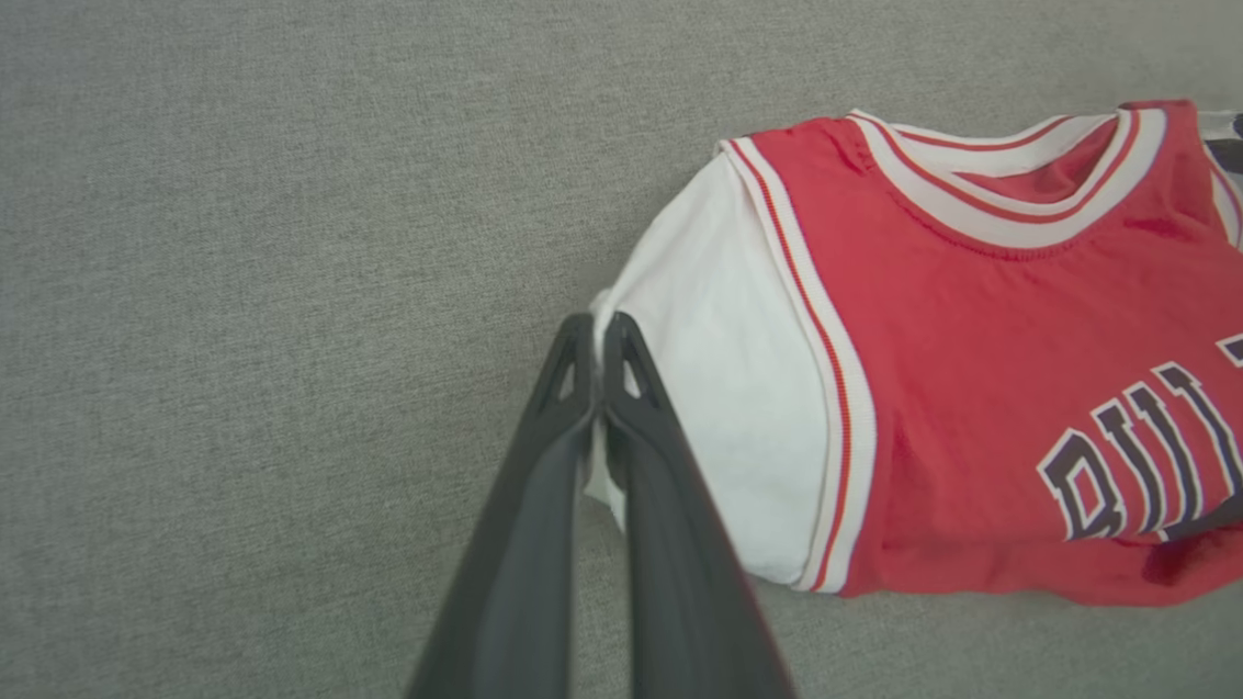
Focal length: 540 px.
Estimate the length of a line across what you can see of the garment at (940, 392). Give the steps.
Real size ≈ 18.7 cm
Edge pixels: (931, 132), (947, 590)
Size in the image = √((947 - 931)² + (590 - 132)²) = 458 px
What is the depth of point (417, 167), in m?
0.203
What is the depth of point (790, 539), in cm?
16.7
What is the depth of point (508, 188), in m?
0.205
